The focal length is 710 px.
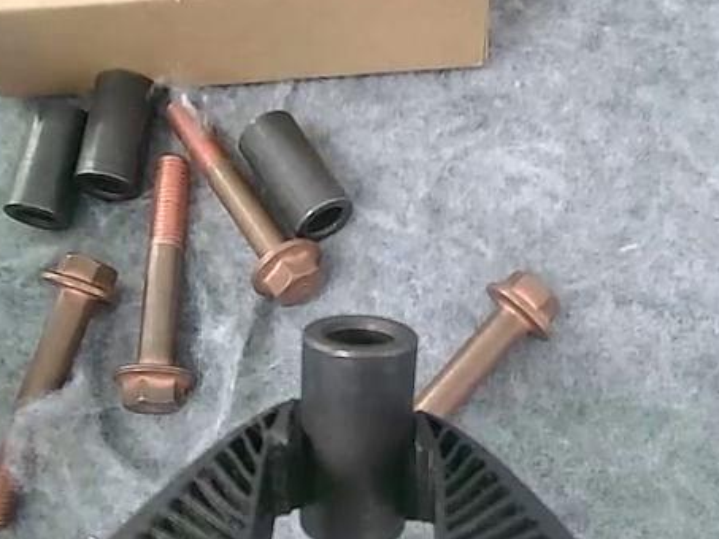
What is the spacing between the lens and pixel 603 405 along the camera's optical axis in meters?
0.176

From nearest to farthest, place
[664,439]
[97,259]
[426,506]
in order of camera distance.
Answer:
1. [426,506]
2. [664,439]
3. [97,259]

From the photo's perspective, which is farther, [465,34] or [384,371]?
[465,34]

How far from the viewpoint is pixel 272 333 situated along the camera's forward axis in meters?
0.200

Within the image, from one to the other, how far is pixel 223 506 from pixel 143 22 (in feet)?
0.470

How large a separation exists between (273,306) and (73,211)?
0.229 feet

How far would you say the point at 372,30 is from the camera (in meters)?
0.198

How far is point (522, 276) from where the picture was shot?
183 millimetres

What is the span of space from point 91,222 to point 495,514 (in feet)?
0.550

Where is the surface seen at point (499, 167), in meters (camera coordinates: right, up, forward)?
(0.041, 0.030, 0.208)

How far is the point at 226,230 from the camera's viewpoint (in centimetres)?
21.6

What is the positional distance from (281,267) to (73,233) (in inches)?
2.86

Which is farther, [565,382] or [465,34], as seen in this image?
[465,34]

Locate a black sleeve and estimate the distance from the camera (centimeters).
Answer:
[354, 409], 11.2 centimeters

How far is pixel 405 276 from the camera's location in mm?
200

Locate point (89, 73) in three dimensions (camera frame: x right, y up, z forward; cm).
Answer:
(-7.9, 5.8, 22.1)

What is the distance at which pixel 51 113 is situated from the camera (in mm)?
227

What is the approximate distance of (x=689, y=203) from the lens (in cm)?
19.3
